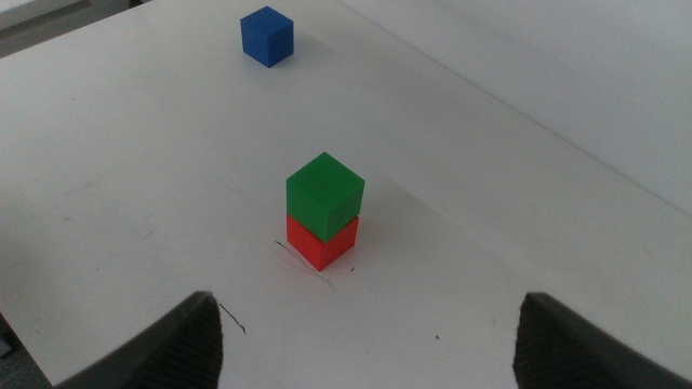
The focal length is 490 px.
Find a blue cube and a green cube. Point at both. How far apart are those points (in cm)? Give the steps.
Blue cube: pixel (265, 25), depth: about 64.9 cm
Green cube: pixel (325, 187), depth: about 42.4 cm
Difference in the image plane: about 23.5 cm
Depth difference = 64.9 - 42.4 = 22.5 cm
Straight-line distance = sqrt(difference in the image plane^2 + depth difference^2) = sqrt(23.5^2 + 22.5^2) = 32.5 cm
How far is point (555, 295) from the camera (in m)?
0.49
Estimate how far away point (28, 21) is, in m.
0.72
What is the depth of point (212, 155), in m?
0.57
